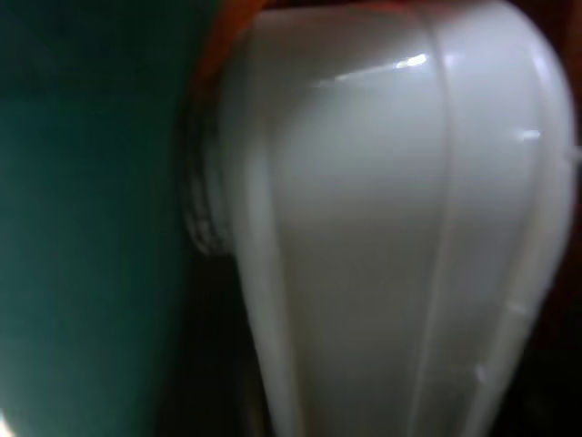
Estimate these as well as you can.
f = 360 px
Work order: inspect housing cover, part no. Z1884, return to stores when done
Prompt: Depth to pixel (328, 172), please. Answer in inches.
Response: 1.9

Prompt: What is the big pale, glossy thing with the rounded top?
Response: A smooth white casing or part

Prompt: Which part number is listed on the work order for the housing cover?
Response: Z1884

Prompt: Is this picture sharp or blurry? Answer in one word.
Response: Blurry

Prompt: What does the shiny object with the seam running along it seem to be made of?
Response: It looks like it is made of plastic.

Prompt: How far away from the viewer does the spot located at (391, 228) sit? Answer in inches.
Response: 2.0

